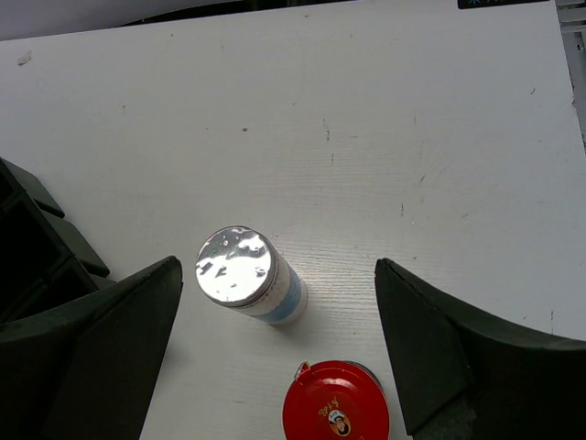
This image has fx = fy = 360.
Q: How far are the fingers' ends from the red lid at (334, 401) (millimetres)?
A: 117 mm.
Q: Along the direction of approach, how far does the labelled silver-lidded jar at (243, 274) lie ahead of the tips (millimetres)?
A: 48 mm.
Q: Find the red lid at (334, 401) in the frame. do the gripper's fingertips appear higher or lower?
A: Higher.
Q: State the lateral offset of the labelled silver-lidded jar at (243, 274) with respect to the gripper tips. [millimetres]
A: Left 29 mm.
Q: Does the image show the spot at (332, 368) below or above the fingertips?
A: Below.
